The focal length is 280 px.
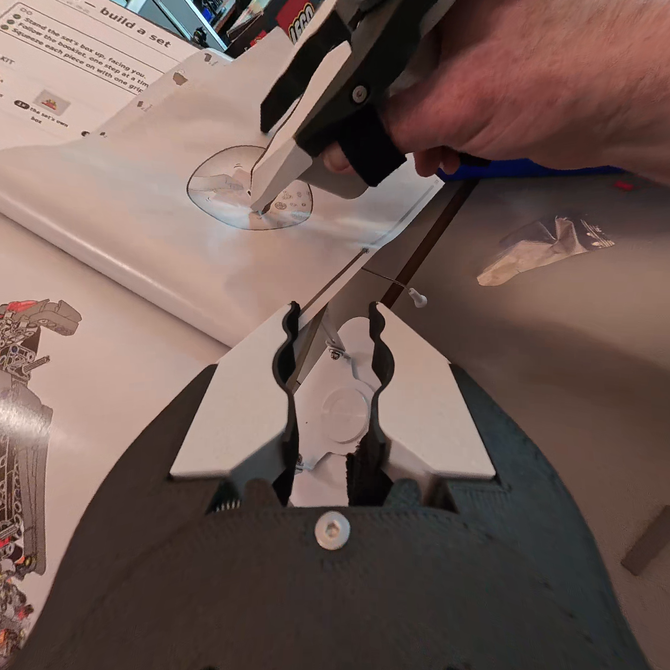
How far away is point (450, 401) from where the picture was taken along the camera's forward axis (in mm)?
79

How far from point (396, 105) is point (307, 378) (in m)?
0.305

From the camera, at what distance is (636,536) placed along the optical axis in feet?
0.602

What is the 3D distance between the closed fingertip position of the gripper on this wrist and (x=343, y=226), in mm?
71

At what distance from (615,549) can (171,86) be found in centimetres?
44.8

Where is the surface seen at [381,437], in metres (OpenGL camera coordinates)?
(0.012, -0.025, -0.070)

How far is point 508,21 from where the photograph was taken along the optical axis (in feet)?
0.352

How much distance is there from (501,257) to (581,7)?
233 millimetres

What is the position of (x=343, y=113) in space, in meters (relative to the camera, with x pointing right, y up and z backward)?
(0.004, 0.095, -0.120)

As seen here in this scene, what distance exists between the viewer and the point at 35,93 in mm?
190

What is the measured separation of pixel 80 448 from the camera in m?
0.126

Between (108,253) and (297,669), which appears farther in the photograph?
(108,253)

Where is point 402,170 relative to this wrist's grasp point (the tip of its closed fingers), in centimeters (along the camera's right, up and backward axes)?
(5.5, 11.9, -7.8)

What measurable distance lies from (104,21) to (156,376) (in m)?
0.280

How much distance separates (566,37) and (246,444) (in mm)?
176

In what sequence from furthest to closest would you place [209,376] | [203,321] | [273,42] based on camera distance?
[273,42] → [203,321] → [209,376]

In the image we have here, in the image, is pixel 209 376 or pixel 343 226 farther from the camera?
pixel 343 226

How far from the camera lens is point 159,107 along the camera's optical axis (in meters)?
0.202

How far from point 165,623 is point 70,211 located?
0.193 m

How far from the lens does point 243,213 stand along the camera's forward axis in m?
0.180

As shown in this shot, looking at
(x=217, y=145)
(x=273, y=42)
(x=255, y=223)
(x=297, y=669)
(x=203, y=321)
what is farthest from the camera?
(x=273, y=42)

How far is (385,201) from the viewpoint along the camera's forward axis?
0.211m

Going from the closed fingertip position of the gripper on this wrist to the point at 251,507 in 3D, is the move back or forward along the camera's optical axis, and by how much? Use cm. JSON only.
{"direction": "back", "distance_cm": 9.6}

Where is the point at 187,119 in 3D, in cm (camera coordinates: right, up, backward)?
(-10.6, 15.6, -20.3)

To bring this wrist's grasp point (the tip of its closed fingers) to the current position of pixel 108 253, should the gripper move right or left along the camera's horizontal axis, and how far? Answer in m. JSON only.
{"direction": "left", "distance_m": 0.116}

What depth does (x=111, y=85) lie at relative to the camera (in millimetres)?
200

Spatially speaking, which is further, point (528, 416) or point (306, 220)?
point (528, 416)
